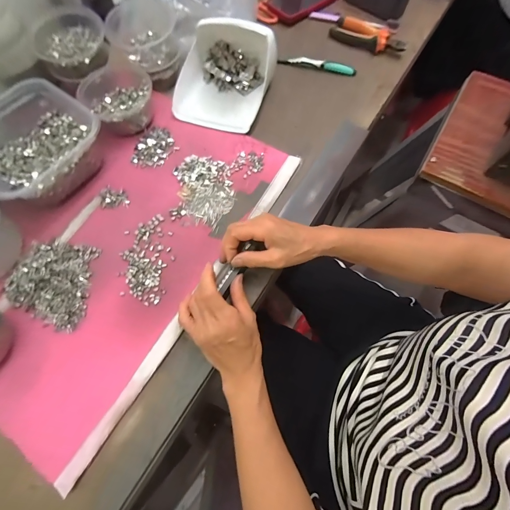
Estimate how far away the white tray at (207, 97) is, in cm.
47.9
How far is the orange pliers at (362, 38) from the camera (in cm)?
56.4
